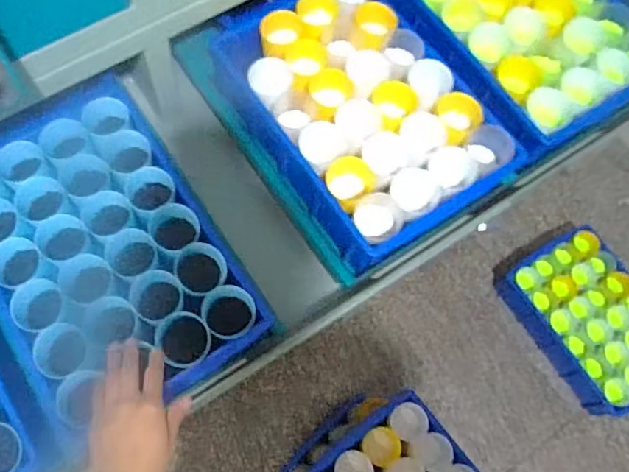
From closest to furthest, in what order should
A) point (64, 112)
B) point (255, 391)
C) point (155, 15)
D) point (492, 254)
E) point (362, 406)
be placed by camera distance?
point (155, 15) → point (64, 112) → point (362, 406) → point (255, 391) → point (492, 254)

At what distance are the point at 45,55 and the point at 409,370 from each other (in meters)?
1.038

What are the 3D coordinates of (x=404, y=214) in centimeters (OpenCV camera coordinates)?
(11.6, -2.7, 72.2)

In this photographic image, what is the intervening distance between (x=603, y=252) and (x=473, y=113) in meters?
0.809

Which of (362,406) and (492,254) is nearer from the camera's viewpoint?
(362,406)

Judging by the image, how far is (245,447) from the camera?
122.0cm

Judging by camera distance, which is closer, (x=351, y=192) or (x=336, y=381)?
(x=351, y=192)

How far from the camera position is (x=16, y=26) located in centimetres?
57.6

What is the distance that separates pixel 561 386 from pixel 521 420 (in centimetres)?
13.7

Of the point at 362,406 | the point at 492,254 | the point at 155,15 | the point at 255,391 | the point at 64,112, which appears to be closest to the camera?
the point at 155,15

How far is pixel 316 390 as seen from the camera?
1282mm

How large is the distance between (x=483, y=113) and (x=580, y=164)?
867mm

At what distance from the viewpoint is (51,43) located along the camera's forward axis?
62.5 centimetres

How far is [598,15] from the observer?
891 mm

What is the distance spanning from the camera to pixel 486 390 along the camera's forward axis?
53.65 inches

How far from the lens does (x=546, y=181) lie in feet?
5.112

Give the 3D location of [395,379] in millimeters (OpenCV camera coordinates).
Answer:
(191, 348, 1299)

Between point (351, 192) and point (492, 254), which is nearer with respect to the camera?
point (351, 192)

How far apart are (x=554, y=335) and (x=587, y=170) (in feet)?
1.596

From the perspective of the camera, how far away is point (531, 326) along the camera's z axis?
4.565ft

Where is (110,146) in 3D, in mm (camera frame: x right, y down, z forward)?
(-275, -119, 694)

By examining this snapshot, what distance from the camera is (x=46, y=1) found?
0.581m

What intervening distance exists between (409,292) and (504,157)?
2.265ft
